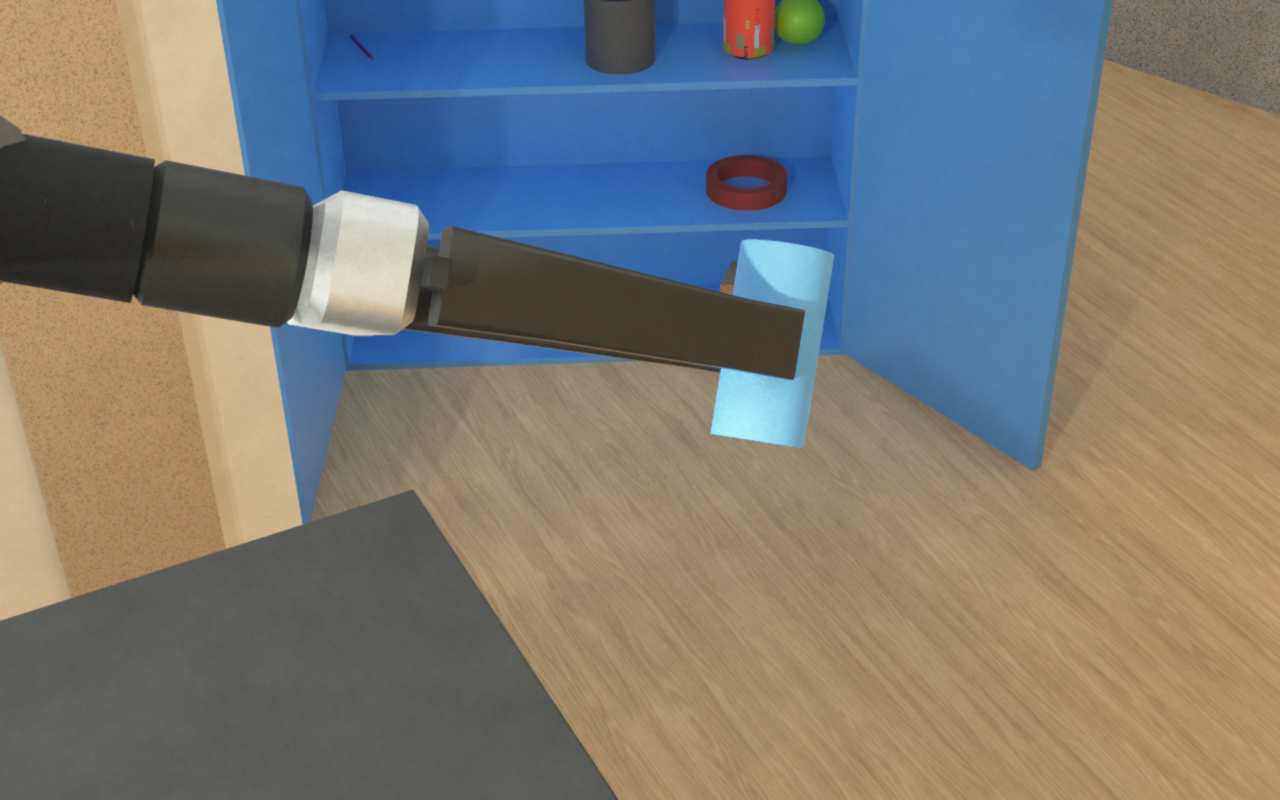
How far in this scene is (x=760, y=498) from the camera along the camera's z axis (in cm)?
203.2

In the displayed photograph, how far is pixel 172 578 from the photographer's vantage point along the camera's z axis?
91.8 cm

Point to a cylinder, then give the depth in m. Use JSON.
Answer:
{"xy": [766, 395], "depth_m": 0.553}

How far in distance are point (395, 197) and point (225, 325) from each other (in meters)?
0.761

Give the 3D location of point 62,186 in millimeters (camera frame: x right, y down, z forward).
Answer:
(-159, -59, 478)

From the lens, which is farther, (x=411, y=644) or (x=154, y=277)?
(x=411, y=644)

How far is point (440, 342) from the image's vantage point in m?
2.291

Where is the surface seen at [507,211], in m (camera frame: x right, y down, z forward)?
(-0.167, -0.237, 2.184)

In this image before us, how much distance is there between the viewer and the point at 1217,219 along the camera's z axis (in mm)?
2544

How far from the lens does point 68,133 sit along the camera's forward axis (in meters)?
1.297

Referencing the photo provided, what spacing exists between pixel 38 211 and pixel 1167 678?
1527mm

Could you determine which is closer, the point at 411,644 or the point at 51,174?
the point at 51,174

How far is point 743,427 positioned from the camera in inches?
21.80

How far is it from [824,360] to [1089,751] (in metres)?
0.712

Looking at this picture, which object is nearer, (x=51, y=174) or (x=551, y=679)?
(x=51, y=174)

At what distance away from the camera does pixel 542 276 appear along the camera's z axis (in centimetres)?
50.1

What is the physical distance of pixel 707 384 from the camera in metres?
2.221

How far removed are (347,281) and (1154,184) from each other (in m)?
2.336
